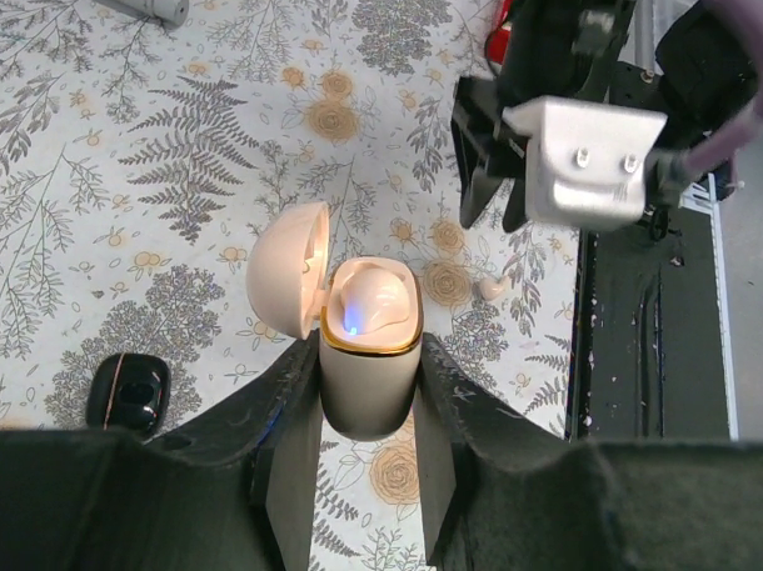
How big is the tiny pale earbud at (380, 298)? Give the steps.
Physical size ≈ 1.5 cm
Edge pixels: (341, 304), (408, 295)
Size in pixels = sqrt((408 - 341)^2 + (304 - 295)^2) = 68 px
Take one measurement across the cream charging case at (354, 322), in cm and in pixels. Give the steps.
Physical size ≈ 5.1 cm
Edge pixels: (281, 215), (410, 405)
Size in pixels = sqrt((410 - 281)^2 + (405 - 215)^2) = 230 px
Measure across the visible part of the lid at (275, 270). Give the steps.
Physical size ≈ 1.8 cm
Edge pixels: (247, 270), (327, 270)
Size in pixels = 327 - 247 = 80 px
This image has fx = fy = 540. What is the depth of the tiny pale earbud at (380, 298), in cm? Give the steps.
Depth = focal length * physical size / size in pixels = 540 * 1.5 / 68 = 11.9 cm
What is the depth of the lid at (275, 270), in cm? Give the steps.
Depth = focal length * physical size / size in pixels = 540 * 1.8 / 80 = 12.2 cm
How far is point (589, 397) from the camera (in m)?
0.41
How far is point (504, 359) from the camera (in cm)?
40.4
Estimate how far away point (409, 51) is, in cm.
51.8
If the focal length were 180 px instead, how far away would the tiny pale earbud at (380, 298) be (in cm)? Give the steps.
Depth = focal length * physical size / size in pixels = 180 * 1.5 / 68 = 4.0 cm
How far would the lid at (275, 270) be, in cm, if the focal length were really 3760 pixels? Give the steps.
Depth = focal length * physical size / size in pixels = 3760 * 1.8 / 80 = 84.6 cm
